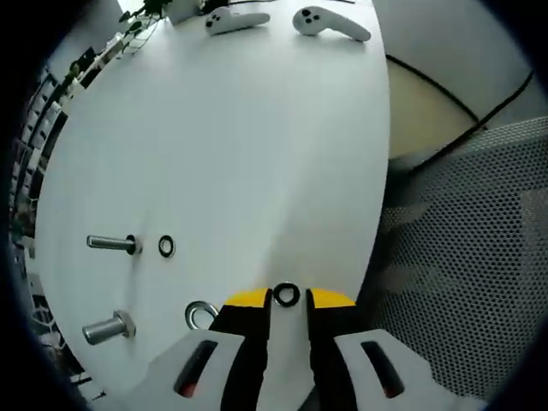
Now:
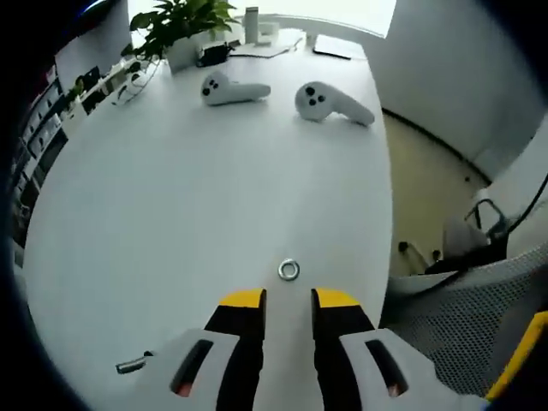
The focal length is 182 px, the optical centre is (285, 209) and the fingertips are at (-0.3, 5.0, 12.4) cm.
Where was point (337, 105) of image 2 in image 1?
[332, 23]
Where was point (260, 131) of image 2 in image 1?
[261, 52]
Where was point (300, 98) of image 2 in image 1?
[297, 18]
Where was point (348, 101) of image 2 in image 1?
[344, 20]
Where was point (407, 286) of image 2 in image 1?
[404, 163]
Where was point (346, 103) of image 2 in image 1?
[341, 21]
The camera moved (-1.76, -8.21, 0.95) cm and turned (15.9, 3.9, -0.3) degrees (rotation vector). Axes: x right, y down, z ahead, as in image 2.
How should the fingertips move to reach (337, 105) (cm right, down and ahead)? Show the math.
Same point in image 1: (332, 23)
Lens distortion: too large to triangulate
Depth ≈ 23.6 cm
Right of the camera ≈ 8.0 cm
Down from the camera ≈ -15.7 cm
Offset = (right, down, depth) - fingertips = (8.0, -15.7, 23.6) - (-0.3, 5.0, 12.4) = (8.3, -20.7, 11.2) cm
Between the fingers? no
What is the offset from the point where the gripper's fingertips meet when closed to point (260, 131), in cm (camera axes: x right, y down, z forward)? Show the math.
Same point in image 1: (261, 52)
Lens distortion: too large to triangulate
Depth ≈ 24.2 cm
Right of the camera ≈ -3.5 cm
Down from the camera ≈ -11.1 cm
Offset = (right, down, depth) - fingertips = (-3.5, -11.1, 24.2) - (-0.3, 5.0, 12.4) = (-3.2, -16.1, 11.8) cm
Between the fingers? no
